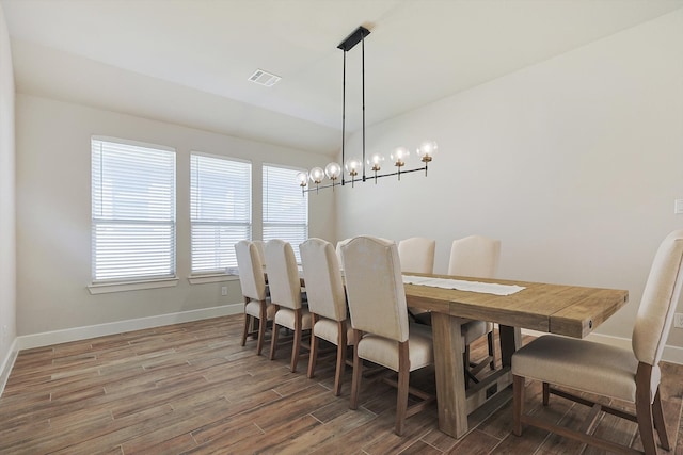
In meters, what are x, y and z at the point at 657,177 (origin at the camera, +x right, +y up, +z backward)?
(2.76, 0.44, -2.90)

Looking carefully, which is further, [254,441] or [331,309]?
[331,309]

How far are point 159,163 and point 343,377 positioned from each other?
3594mm

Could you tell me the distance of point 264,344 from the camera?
3535 millimetres

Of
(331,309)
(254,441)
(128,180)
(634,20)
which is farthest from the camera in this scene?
(128,180)

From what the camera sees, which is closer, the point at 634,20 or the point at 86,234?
the point at 634,20

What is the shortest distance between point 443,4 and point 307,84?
184 centimetres

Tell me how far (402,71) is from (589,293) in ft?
9.51

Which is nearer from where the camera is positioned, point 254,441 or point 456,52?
point 254,441

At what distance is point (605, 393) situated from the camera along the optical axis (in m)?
1.57

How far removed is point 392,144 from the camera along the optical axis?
5133mm

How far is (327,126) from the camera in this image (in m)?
5.48

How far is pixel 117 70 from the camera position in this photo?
3.54m

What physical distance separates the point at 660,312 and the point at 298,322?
7.44 ft

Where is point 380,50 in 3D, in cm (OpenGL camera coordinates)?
(39, 177, -333)

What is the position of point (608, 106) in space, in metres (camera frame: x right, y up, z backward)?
(2.52, 1.15, -3.15)

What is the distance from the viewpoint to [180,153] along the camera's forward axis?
177 inches

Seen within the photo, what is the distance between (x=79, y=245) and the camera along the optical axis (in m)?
3.75

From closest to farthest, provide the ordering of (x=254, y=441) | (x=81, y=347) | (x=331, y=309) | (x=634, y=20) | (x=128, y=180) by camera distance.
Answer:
1. (x=254, y=441)
2. (x=331, y=309)
3. (x=634, y=20)
4. (x=81, y=347)
5. (x=128, y=180)

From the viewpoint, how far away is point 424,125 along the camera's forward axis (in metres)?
4.68

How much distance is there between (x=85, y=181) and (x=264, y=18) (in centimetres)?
277

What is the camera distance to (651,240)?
2.94m

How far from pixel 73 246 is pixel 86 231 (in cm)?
21
